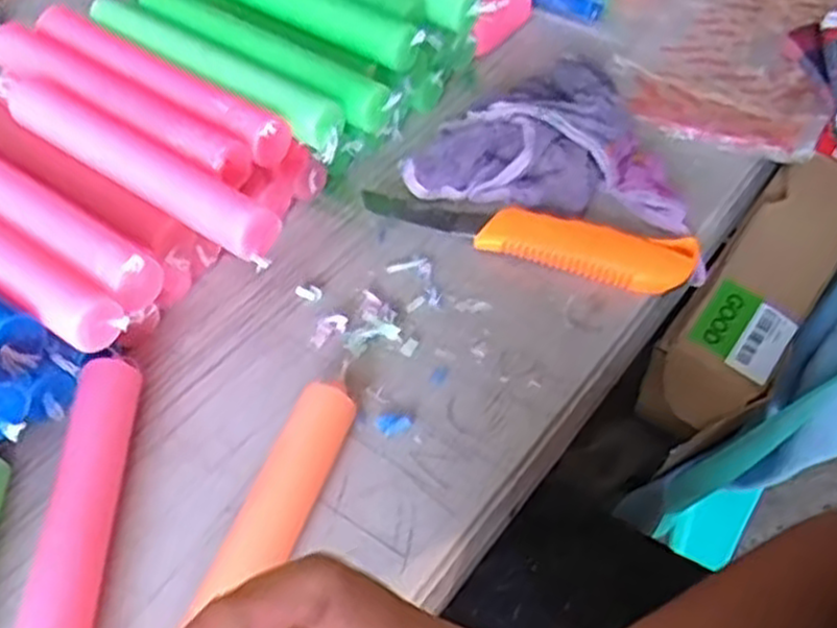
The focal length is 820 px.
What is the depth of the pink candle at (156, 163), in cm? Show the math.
Edges: (1, 81), (272, 248)
Real size ~ 17.1 cm
Size in pixels = sqrt((272 - 1)**2 + (248 - 81)**2) = 318 px
Distance from the camera = focal length * real size / size in pixels = 820 * 17.1 / 318 = 44.1 cm
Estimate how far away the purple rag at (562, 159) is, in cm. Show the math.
Edges: (401, 166), (685, 207)
Real size ~ 18.4 cm
Size in pixels = sqrt((685 - 401)**2 + (207 - 166)**2) = 287 px
Distance from the camera = focal length * real size / size in pixels = 820 * 18.4 / 287 = 52.6 cm
